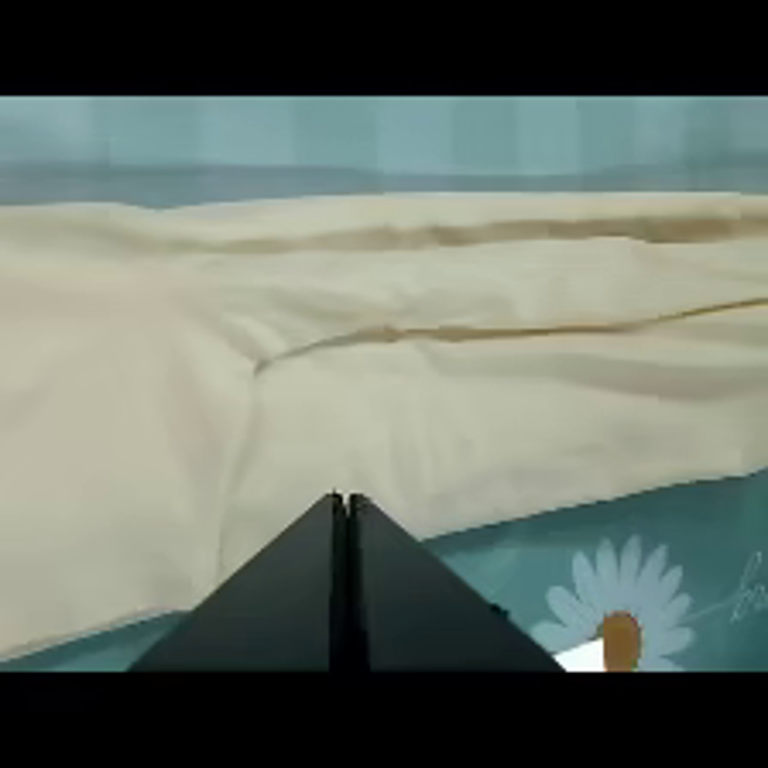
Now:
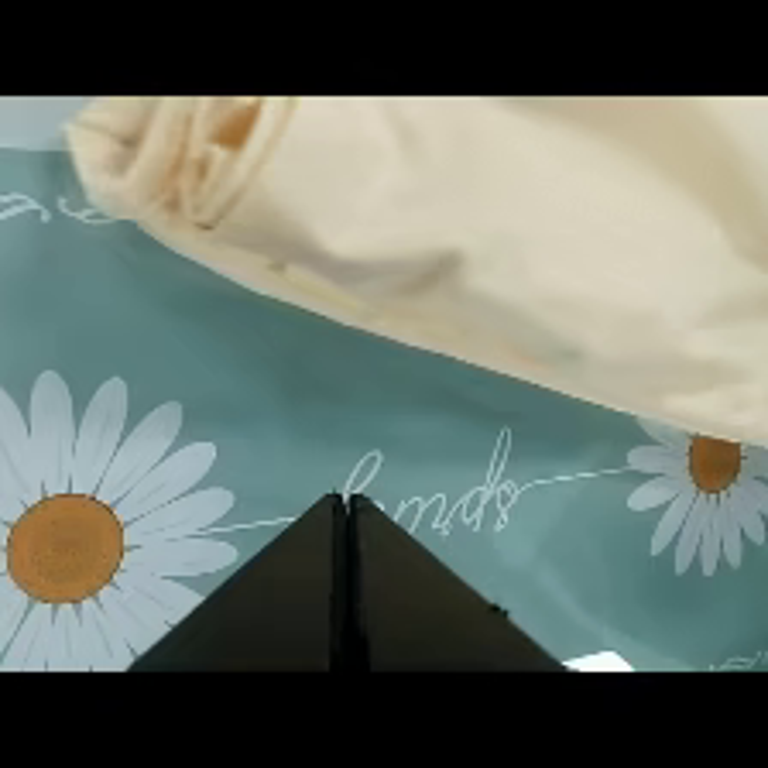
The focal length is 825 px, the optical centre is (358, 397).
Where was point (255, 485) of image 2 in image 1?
out of view
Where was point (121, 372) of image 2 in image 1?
out of view
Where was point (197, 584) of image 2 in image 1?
out of view
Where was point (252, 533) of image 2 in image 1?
out of view
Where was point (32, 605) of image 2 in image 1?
out of view
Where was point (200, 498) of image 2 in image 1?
out of view
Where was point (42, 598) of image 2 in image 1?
out of view
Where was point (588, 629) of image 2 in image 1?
out of view
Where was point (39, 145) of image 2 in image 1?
out of view
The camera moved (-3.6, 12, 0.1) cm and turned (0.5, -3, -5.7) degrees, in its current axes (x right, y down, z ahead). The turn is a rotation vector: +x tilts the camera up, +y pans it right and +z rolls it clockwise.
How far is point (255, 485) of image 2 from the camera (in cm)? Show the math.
Same point in image 1: out of view, so can't triangulate
Depth ≈ 30.9 cm
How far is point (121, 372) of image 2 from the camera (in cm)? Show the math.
Same point in image 1: out of view, so can't triangulate
Depth ≈ 28.4 cm
